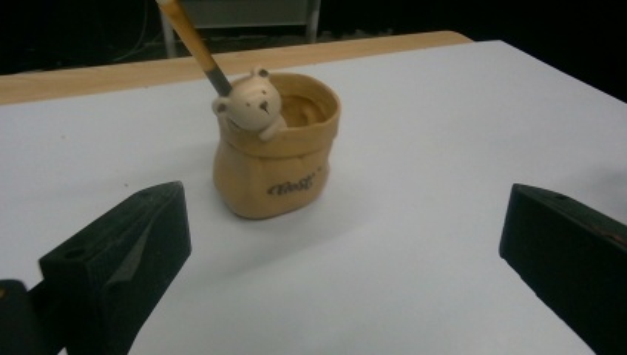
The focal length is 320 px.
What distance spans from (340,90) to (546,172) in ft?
0.757

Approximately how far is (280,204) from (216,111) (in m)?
0.082

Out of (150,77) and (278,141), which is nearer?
(278,141)

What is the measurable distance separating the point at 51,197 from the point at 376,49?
47.2 cm

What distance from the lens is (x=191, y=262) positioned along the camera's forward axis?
0.653 ft

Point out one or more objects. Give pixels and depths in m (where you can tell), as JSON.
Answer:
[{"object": "small tan pot", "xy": [277, 153], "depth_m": 0.187}, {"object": "dark band", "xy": [219, 79]}]

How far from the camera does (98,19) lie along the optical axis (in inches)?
49.61

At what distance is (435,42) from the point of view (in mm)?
591

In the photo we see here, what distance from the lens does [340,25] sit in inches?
85.62

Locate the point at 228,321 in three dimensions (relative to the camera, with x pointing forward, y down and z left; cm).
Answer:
(17.7, 8.0, 4.7)

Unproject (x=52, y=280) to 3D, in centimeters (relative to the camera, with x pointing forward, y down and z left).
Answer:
(5.4, 1.7, 4.4)

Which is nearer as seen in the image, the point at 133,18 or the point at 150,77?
the point at 150,77

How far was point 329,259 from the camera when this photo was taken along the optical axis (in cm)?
21.4

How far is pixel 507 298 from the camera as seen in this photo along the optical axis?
213 millimetres

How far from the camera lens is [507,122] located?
38.1cm

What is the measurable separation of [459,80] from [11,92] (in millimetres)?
522

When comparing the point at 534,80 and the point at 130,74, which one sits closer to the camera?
the point at 130,74

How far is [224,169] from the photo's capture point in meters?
0.211
